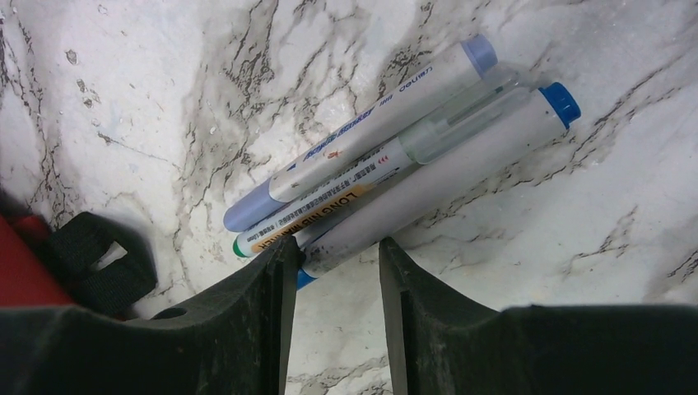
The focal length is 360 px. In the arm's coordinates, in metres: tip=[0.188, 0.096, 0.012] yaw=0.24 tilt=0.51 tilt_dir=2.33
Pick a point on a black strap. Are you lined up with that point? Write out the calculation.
Black strap: at (105, 290)
Where the gripper would land: (338, 244)
Offset right in the image ~ -0.134 m
Offset up in the image ~ -0.047 m
Image right, in the arm's axes = (cos(yaw), sin(yaw)) = (cos(0.24), sin(0.24)) = (0.971, 0.238)
Image up, in the arm's axes = (-sin(yaw), cos(yaw)) = (-0.238, 0.971)
Move = offset right * image right + offset up * image up = -0.134 * (0.971, 0.238) + (-0.047) * (-0.238, 0.971) = (-0.119, -0.078) m
Target = tip + move = (0.188, 0.096) + (-0.119, -0.078) = (0.069, 0.018) m
Distance to move = sqrt((-0.119)**2 + (-0.078)**2) = 0.142 m
Lined up (within 0.02 m)? 0.142 >= 0.02, so no
